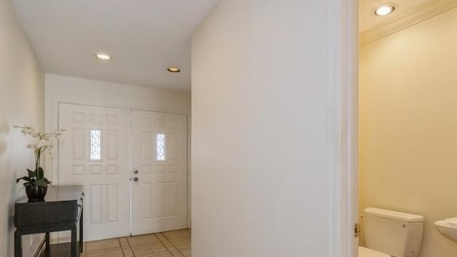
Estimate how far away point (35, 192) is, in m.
2.107
